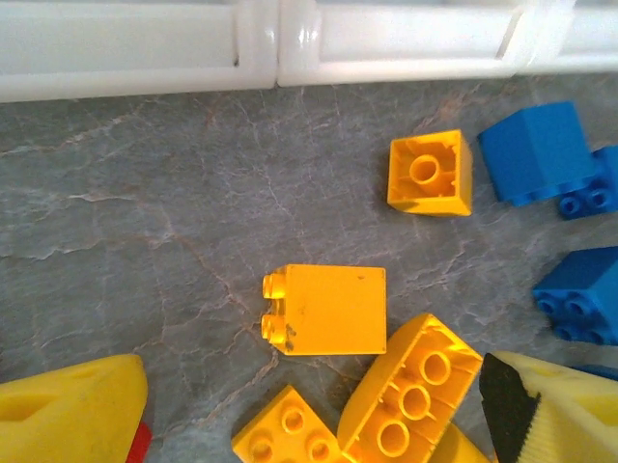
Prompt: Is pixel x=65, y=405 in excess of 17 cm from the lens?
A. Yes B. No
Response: B.

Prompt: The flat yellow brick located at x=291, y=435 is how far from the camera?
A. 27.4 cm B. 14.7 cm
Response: B.

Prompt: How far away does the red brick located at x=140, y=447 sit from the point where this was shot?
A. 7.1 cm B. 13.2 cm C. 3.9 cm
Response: B.

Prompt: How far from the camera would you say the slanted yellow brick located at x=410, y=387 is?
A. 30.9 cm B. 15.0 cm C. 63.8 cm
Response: B.

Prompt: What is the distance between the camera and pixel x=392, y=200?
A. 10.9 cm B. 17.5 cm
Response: B.

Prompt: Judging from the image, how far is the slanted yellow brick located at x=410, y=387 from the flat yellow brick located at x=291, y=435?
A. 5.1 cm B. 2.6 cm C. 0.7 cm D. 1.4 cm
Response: A.

